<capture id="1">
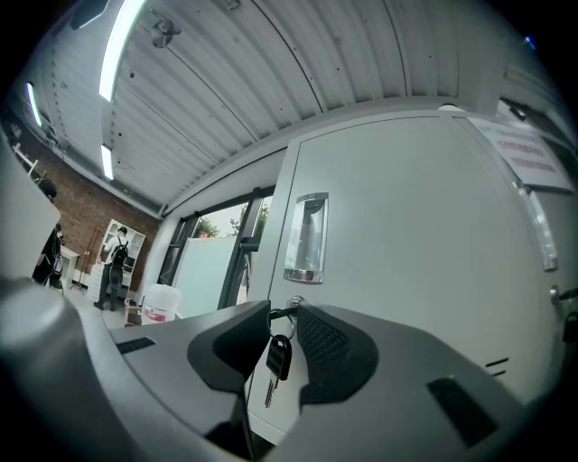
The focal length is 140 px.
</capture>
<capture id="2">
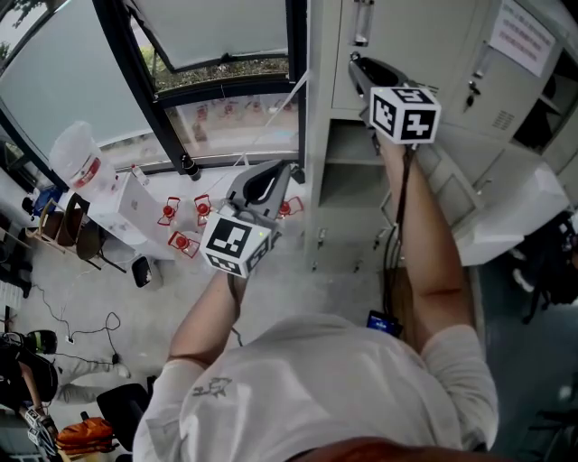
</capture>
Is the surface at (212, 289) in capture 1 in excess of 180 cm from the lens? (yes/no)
no
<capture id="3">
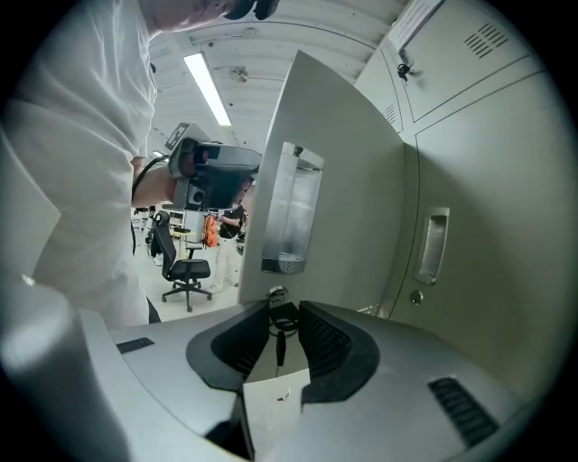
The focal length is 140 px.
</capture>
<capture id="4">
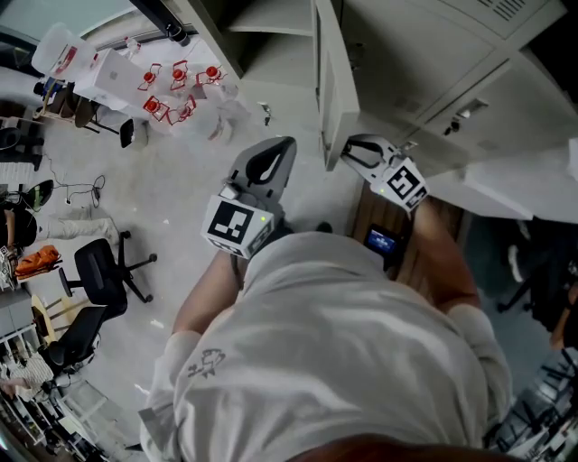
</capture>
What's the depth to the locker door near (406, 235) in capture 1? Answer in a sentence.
That's 8.9 cm.
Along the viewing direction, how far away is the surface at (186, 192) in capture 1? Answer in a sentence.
The depth is 214.3 cm.
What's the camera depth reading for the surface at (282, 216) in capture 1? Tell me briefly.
Somewhere near 16.9 cm.
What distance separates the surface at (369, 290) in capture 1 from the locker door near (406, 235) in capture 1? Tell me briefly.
About 5.5 cm.
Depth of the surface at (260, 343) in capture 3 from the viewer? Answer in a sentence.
That's 8.7 cm.
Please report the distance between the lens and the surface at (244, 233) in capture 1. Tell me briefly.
Depth: 130.8 cm.
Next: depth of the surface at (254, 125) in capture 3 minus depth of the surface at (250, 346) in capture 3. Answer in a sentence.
The gap is 200.9 cm.
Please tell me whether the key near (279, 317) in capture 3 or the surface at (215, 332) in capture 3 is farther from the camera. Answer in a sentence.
It would be the key near (279, 317) in capture 3.
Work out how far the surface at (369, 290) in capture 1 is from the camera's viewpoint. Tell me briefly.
Somewhere near 8.9 cm.
